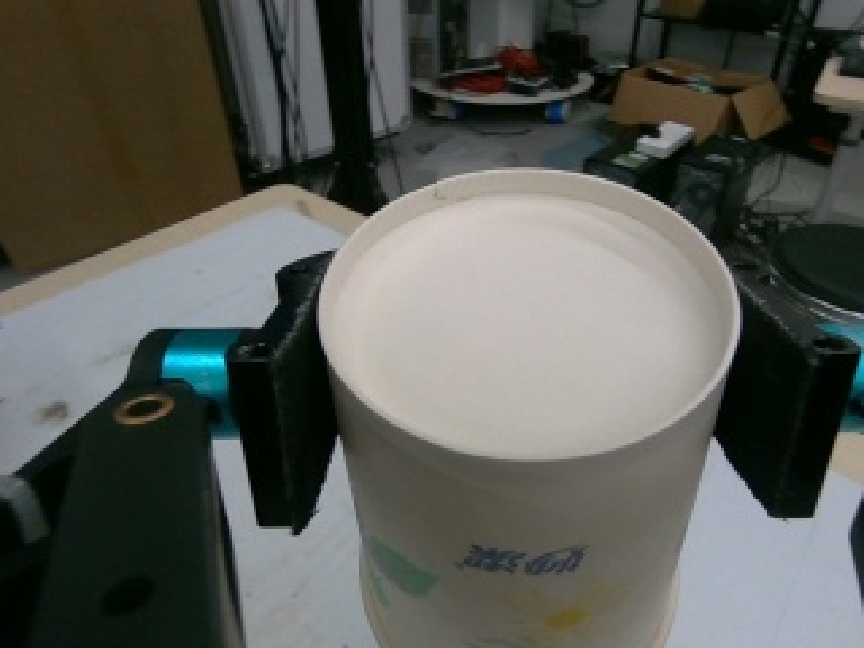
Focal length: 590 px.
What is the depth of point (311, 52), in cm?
206.8
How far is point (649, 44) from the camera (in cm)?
324.4
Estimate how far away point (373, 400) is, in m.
0.076
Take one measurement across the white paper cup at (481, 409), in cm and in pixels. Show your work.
True size ~ 4.9 cm
Opposite edges: (338, 409), (714, 409)
Apparent size = 714 - 338 = 376 px
